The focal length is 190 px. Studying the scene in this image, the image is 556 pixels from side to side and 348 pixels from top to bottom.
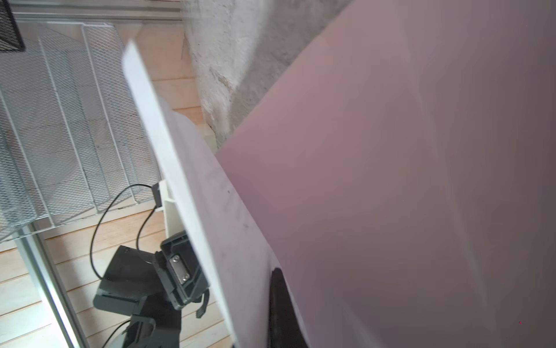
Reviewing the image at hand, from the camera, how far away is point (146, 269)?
0.27 metres

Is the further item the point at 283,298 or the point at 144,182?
the point at 144,182

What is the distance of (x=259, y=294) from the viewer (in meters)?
0.07

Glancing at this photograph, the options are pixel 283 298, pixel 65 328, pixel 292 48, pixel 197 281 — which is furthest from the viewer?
pixel 65 328

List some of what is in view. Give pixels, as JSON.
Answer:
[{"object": "folder", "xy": [391, 180]}]

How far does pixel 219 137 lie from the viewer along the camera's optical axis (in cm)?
33.5

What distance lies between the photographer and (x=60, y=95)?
41.4 cm

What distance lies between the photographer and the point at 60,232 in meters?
0.48

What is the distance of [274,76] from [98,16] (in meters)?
0.55

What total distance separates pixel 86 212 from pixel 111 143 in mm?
165

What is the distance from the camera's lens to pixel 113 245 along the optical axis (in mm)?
525

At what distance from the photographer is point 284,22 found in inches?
3.78

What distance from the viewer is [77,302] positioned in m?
0.51

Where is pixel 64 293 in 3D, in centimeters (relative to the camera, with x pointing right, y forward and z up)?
(-49.5, 48.0, -28.5)

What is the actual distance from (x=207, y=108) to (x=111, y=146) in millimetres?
265

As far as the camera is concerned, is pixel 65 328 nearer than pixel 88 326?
Yes

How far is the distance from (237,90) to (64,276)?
0.65m

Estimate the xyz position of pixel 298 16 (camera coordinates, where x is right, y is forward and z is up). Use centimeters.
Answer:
(1.5, 8.6, 6.4)
